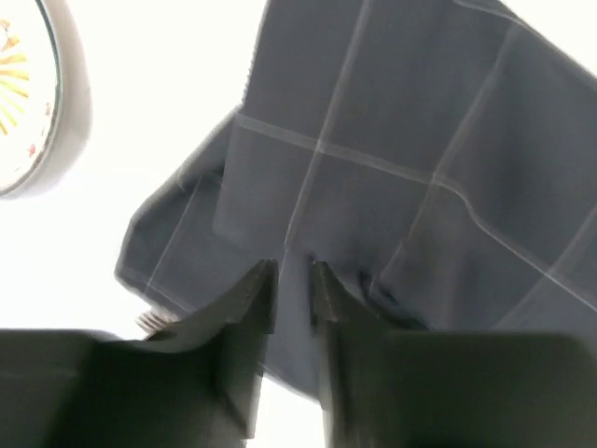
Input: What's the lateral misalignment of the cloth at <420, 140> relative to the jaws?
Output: right: 2.8 inches
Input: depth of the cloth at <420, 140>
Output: 8.4 inches
